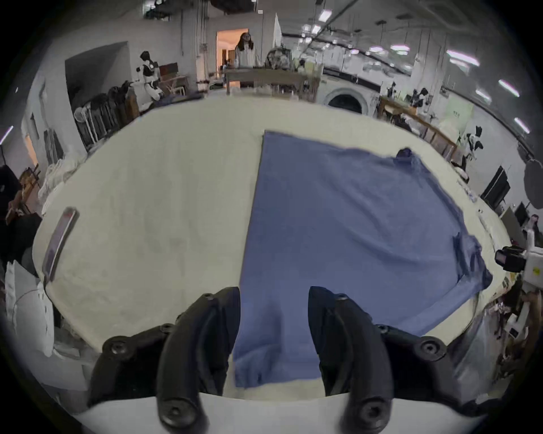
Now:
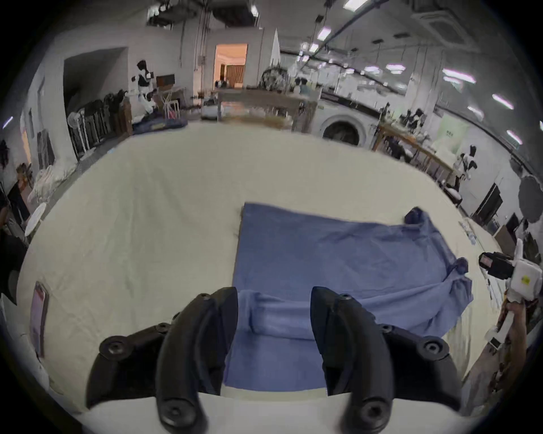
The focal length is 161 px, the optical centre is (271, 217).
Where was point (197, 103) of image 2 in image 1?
[202, 88]
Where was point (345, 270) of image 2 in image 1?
[348, 175]
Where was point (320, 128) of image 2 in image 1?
[324, 99]
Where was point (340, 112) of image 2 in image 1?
[343, 86]
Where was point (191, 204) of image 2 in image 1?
[223, 136]
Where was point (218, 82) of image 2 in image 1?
[222, 66]
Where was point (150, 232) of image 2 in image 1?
[190, 152]
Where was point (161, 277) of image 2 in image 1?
[202, 172]
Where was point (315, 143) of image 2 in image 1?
[321, 110]
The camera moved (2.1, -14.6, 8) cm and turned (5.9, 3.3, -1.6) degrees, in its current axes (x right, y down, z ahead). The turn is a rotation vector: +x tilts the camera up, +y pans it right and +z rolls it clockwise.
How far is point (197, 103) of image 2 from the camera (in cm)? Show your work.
In image 1: (202, 88)
Lens distortion: too large to triangulate
Estimated depth ≈ 400.0 cm
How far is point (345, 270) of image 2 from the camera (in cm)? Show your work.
In image 1: (348, 175)
Lens distortion: too large to triangulate
Estimated depth ≈ 25.1 cm
